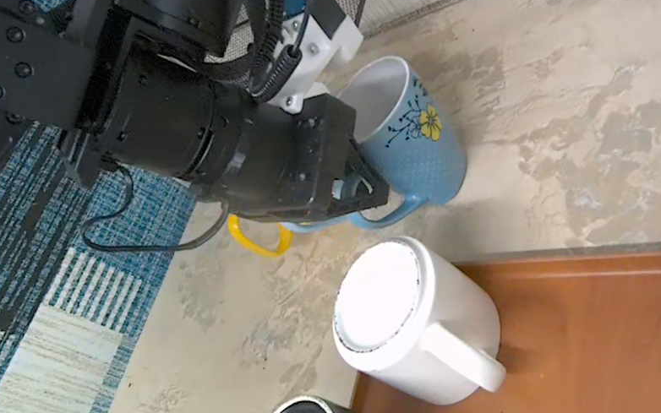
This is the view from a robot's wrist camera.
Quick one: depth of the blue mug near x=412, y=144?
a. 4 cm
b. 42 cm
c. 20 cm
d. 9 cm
b
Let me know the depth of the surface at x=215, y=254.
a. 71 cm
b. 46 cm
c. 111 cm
a
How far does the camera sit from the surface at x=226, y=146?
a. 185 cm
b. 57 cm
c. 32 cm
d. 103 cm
c
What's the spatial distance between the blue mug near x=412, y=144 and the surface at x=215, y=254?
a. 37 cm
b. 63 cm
a
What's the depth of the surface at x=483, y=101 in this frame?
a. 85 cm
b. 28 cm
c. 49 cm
c
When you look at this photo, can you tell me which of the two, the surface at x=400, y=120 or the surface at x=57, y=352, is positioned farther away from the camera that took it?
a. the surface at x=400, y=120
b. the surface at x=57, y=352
b
